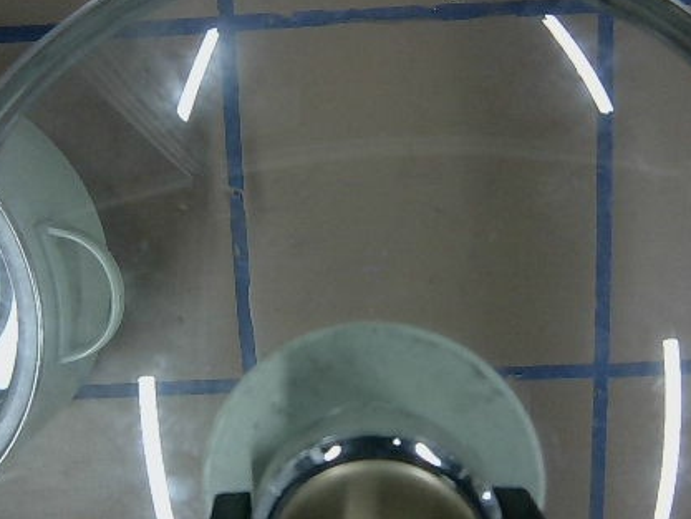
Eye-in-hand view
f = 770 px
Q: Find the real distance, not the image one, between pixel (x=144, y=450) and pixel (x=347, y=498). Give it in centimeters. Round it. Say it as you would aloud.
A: Forty-three centimetres
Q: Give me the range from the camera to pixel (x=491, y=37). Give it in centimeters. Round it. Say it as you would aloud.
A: Forty-eight centimetres
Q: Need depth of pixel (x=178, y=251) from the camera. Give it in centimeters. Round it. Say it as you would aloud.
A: Fifty centimetres
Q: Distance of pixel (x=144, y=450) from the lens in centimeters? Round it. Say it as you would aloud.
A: Fifty-three centimetres
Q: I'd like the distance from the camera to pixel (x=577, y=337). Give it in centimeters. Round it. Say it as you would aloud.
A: Fifty-two centimetres
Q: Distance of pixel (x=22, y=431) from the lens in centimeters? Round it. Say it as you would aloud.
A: Thirty-nine centimetres
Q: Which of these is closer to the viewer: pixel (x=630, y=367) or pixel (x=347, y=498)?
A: Pixel (x=347, y=498)
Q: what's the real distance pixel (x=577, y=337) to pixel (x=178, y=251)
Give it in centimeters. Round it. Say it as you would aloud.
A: Twenty-seven centimetres
